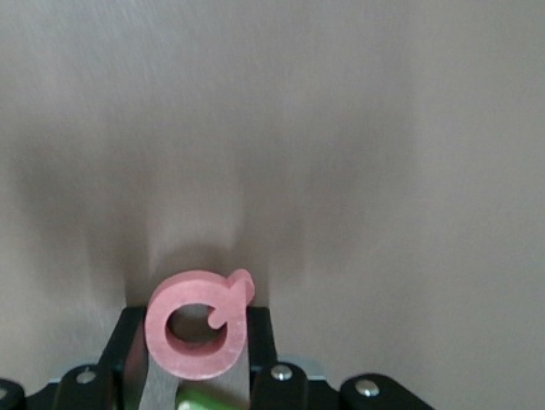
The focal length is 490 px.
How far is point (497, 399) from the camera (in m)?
0.17
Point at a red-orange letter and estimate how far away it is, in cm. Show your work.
Location: (198, 344)
Edge pixels: (199, 271), (199, 380)
Size in pixels = 380 − 271 = 109 px
Physical size ≈ 3.2 cm
Depth = focal length × physical size / size in pixels = 490 × 3.2 / 109 = 14.4 cm
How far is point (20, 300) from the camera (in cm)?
15.8
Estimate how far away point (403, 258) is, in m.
0.17
